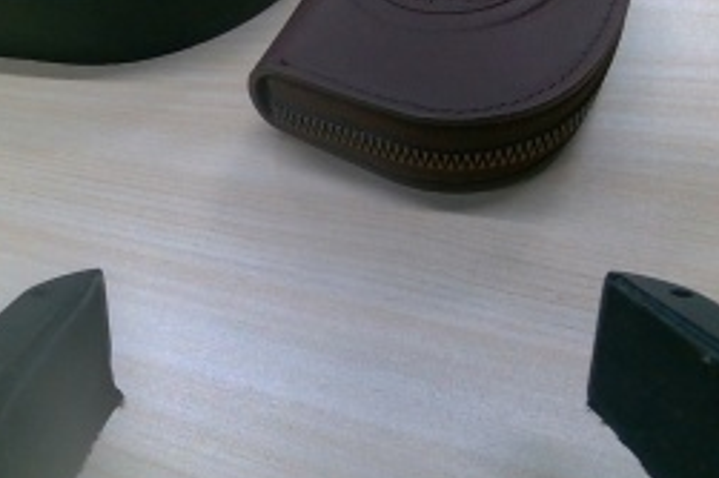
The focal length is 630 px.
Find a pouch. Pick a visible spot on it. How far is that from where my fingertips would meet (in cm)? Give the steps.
Where the fingertips would meet: at (343, 299), depth ≈ 11.2 cm
Pouch: at (462, 38), depth ≈ 15.5 cm
Ahead = object depth - fingertip depth = 15.5 - 11.2 = 4.3 cm
Right of the fingertips ≈ 3.3 cm
Down from the fingertips ≈ -6.3 cm
Straight-line distance = sqrt(ahead^2 + right^2 + down^2) = sqrt(4.3^2 + 3.3^2 + (-6.3)^2) = 8.3 cm
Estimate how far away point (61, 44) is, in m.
0.214
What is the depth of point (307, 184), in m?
0.176
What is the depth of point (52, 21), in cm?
20.5
